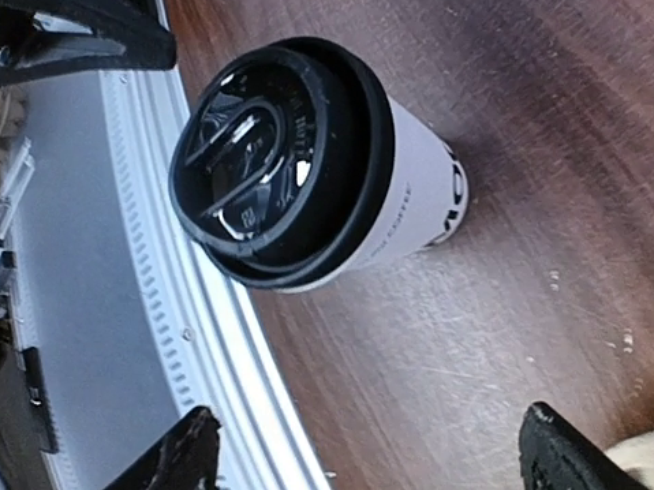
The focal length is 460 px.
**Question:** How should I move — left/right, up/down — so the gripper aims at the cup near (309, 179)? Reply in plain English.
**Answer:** You'd go 1.7 cm left and 3.7 cm up.

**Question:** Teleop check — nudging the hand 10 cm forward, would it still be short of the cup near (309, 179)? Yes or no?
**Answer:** no

